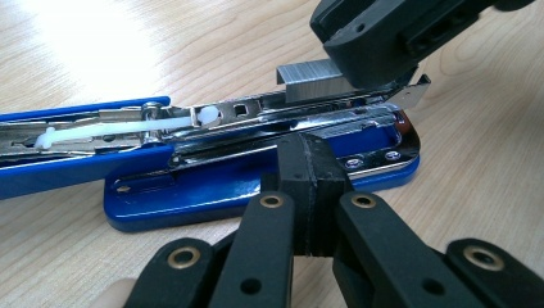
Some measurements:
**depth of the surface at (x=354, y=221)**
~6.2 cm

**Out of the surface at (x=316, y=203) and the surface at (x=402, y=77), which one is the farther away?**
the surface at (x=402, y=77)

**If I'm looking through this camera, how far away is the surface at (x=335, y=37)?**
~8.3 cm

